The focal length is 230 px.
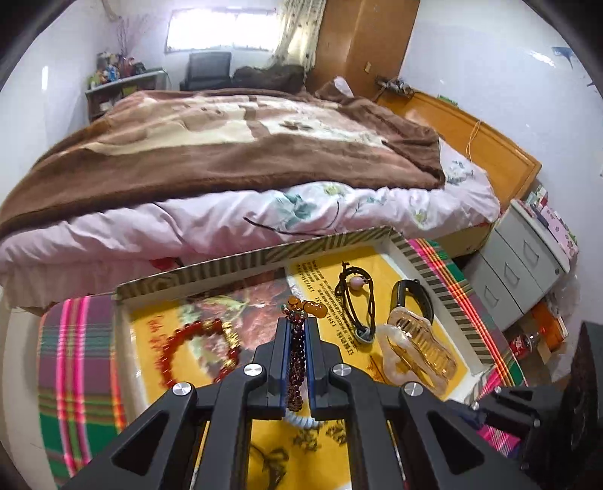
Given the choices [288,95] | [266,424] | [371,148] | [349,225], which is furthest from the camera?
[288,95]

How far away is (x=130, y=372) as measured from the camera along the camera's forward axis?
13.2 centimetres

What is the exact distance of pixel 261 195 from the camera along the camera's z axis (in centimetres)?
42.2

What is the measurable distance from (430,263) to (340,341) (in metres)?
0.21

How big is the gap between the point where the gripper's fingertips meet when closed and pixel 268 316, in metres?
0.08

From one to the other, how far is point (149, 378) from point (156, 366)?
0.49 inches

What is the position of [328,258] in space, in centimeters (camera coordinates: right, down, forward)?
(3.4, -0.6, 26.4)

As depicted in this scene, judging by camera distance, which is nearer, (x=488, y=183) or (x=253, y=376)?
(x=253, y=376)

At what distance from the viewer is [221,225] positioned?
14.54 inches

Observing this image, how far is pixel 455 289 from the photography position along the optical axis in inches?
11.29

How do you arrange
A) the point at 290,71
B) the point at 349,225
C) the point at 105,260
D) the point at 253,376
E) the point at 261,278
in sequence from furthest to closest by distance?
the point at 290,71 > the point at 349,225 > the point at 105,260 > the point at 261,278 > the point at 253,376

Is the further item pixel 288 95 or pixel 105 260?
pixel 288 95

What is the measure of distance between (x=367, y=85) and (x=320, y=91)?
43.3 cm

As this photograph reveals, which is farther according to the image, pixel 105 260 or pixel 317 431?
pixel 105 260

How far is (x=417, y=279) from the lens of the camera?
251mm

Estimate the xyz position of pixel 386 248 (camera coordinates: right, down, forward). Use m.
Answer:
(0.119, -0.020, 0.300)

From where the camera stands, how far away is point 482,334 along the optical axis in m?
0.24

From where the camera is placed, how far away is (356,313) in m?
0.22

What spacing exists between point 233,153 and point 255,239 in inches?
10.52

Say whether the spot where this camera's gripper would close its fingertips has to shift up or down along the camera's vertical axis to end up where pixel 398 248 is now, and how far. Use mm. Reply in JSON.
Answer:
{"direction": "up", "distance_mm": 55}

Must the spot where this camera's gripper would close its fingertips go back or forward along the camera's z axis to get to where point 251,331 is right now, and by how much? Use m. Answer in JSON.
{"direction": "forward", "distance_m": 0.061}

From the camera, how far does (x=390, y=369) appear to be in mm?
180

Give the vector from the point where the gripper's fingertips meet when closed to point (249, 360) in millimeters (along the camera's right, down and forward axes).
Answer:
(-40, 44, 43)

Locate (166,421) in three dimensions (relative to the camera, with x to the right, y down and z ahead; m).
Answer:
(-0.042, 0.050, 0.052)

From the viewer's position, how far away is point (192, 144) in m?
0.52

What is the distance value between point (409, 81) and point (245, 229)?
202.8 cm

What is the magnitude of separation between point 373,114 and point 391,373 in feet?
4.92
